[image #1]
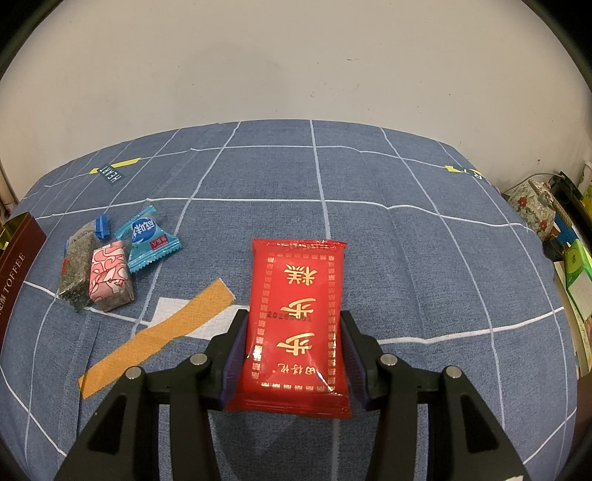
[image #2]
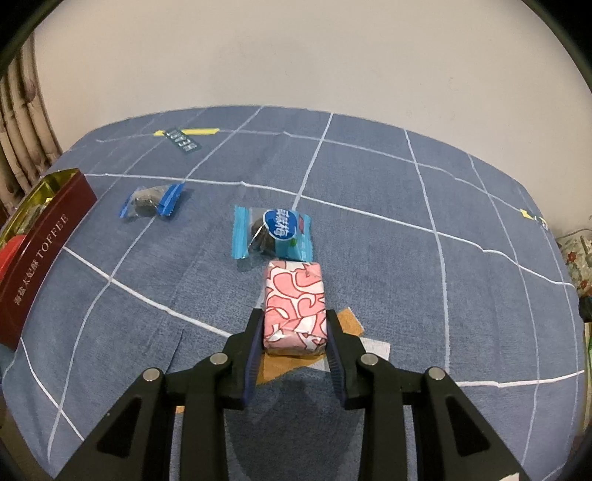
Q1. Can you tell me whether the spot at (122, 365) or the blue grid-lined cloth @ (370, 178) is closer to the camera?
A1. the spot at (122, 365)

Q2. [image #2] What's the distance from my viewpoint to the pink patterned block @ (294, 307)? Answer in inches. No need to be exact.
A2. 4 inches

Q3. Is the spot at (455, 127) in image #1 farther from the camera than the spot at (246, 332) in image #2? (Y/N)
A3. Y

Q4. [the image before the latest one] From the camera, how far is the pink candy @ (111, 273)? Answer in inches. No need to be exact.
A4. 5 inches

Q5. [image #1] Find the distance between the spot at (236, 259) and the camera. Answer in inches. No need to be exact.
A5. 6 inches

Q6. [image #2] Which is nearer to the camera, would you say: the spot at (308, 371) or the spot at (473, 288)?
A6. the spot at (308, 371)

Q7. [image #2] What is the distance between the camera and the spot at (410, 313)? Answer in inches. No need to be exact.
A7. 5 inches

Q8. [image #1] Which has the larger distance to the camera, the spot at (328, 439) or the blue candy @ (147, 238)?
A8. the blue candy @ (147, 238)

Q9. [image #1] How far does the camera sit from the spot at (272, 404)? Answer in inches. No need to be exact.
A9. 4 inches

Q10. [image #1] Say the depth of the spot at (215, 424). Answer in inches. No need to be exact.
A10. 3 inches

